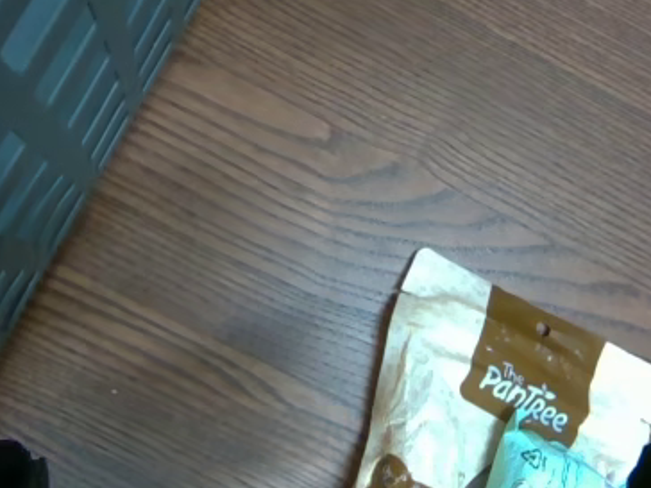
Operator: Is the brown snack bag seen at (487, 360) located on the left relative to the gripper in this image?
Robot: nope
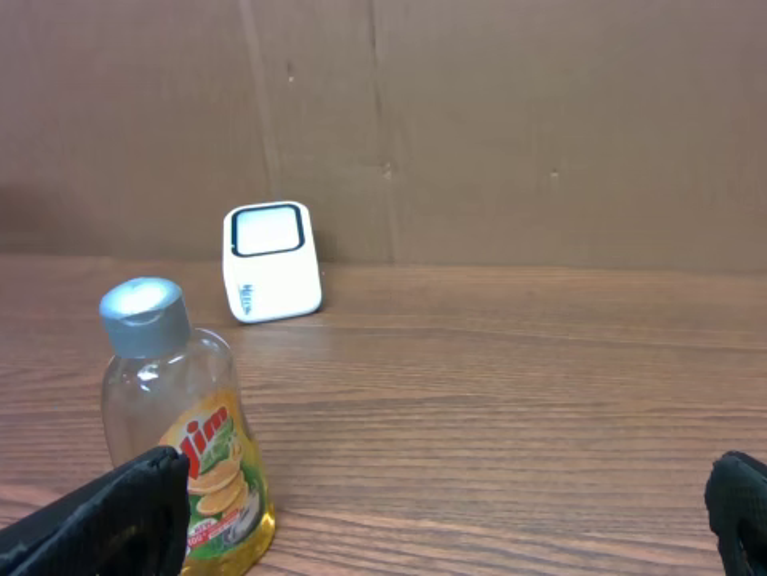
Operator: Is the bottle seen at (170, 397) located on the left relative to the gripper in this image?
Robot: yep
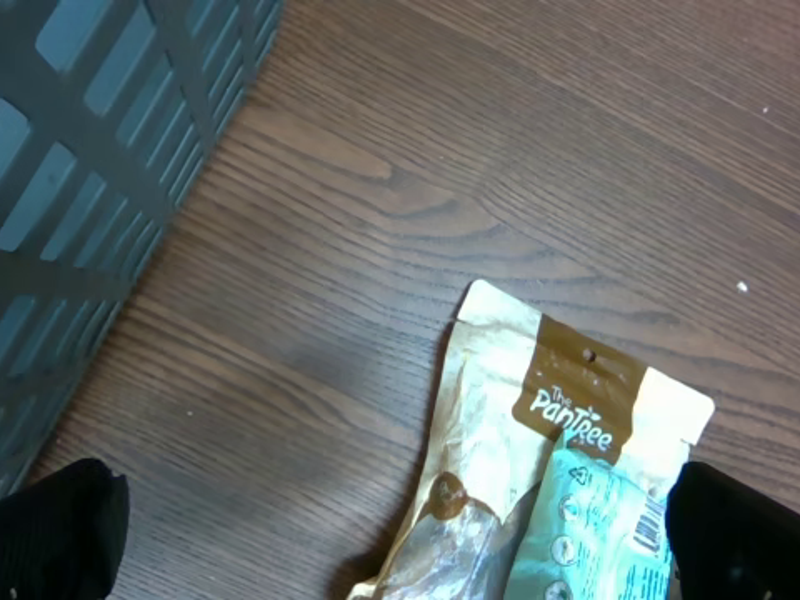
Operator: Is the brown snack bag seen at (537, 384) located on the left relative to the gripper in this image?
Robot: nope
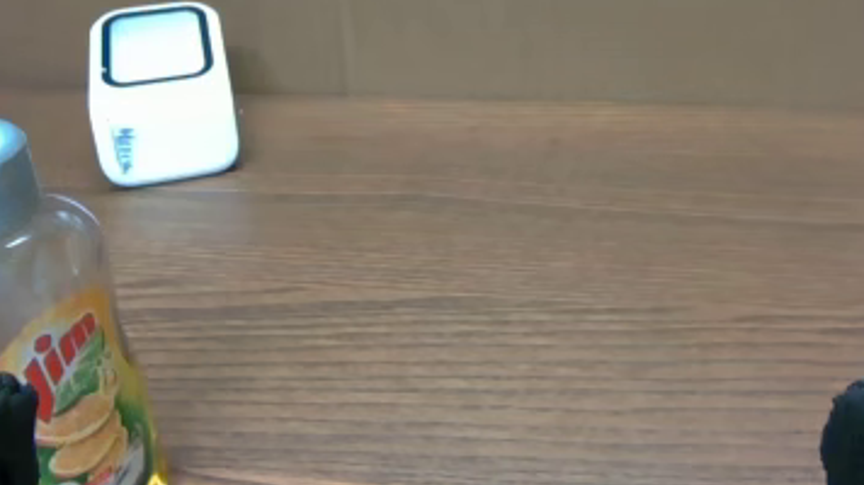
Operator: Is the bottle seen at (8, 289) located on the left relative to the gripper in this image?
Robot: yep
